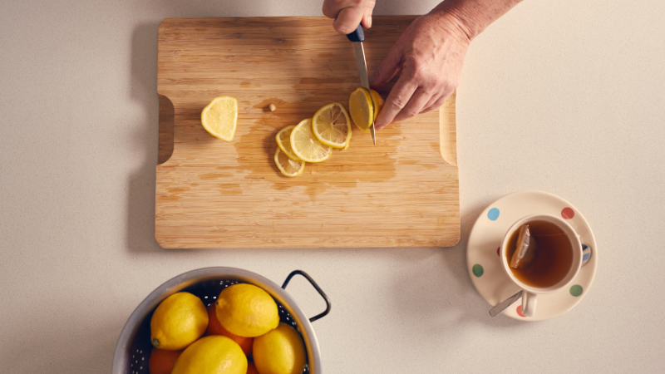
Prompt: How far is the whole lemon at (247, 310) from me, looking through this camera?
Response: 0.422 meters.

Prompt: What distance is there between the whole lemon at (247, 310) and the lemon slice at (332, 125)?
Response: That's roughly 0.235 meters.

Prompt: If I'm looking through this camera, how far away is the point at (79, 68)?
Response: 0.591 meters, roughly.

